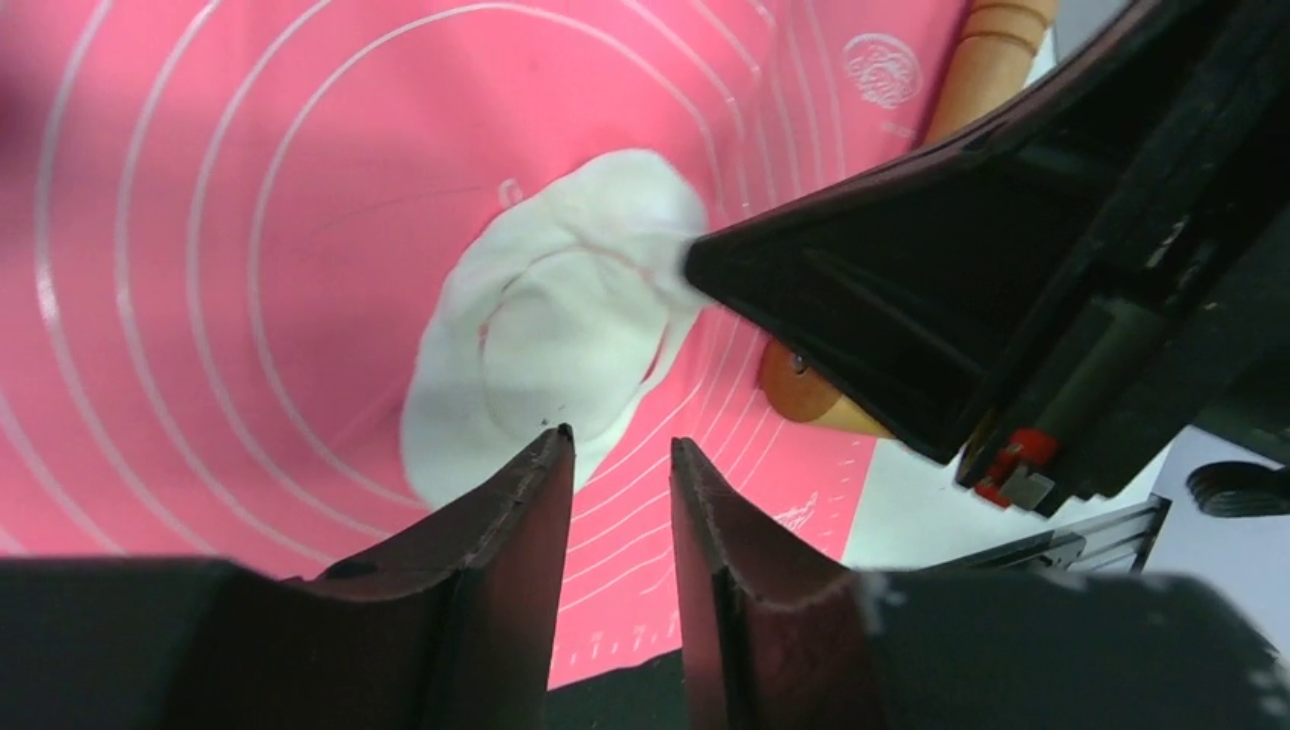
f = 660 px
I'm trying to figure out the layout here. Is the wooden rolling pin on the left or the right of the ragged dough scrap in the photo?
right

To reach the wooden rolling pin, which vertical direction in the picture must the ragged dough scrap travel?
up

